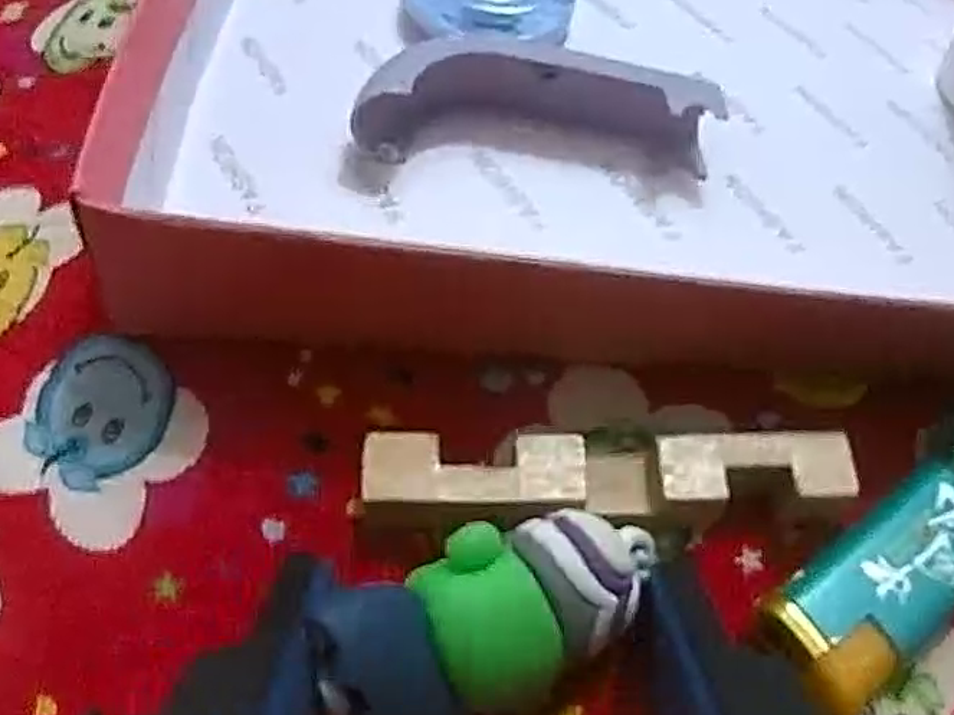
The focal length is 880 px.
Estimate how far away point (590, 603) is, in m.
0.11
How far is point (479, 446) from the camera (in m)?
0.14
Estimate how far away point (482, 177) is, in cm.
17.5
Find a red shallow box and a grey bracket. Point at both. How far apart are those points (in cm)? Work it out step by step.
Red shallow box: pixel (849, 230), depth ≈ 17.8 cm
Grey bracket: pixel (649, 107), depth ≈ 17.5 cm
Difference in the image plane ≈ 5.1 cm
Depth difference = 17.8 - 17.5 = 0.3 cm
Total distance = sqrt(difference in the image plane^2 + depth difference^2) = sqrt(5.1^2 + 0.3^2) = 5.1 cm
